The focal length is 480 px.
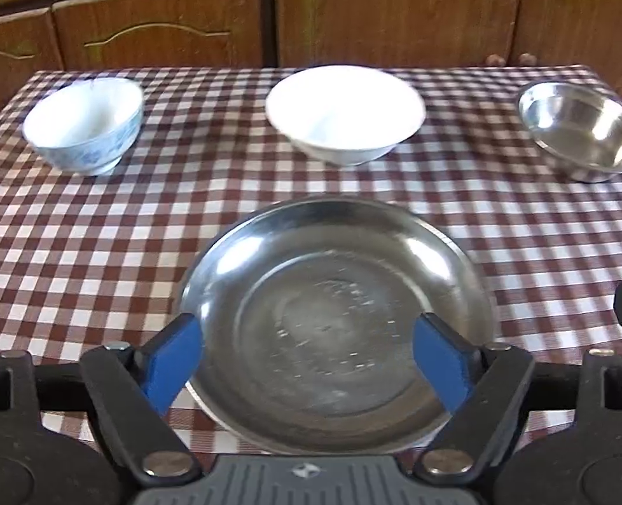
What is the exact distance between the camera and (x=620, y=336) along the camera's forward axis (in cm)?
31.2

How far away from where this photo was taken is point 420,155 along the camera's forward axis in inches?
18.40

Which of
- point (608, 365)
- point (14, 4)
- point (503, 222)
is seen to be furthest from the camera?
point (14, 4)

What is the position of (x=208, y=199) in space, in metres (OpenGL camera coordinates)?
(-0.093, 0.048, -0.421)

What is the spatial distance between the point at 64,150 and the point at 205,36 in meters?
0.405

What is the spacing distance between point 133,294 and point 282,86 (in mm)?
254

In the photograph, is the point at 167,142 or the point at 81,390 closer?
the point at 81,390

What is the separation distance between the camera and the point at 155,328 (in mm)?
331

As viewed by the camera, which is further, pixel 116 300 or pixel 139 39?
pixel 139 39

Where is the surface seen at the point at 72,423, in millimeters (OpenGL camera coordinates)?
(-152, -113, -265)

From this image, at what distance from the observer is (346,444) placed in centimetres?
25.7

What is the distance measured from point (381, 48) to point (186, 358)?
0.660m

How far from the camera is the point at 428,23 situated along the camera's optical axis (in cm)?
64.3

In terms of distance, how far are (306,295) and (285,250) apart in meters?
0.041

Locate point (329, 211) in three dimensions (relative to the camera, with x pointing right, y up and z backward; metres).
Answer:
(0.015, 0.032, -0.373)

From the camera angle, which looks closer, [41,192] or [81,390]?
[81,390]

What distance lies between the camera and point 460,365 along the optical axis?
0.365 ft

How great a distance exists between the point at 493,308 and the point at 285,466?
26.3 cm

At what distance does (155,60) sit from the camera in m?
0.716

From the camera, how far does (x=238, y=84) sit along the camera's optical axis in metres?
0.573

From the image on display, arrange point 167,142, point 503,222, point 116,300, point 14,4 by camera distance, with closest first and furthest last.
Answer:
point 116,300
point 503,222
point 167,142
point 14,4

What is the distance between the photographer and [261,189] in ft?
1.412

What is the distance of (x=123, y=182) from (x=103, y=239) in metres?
0.078
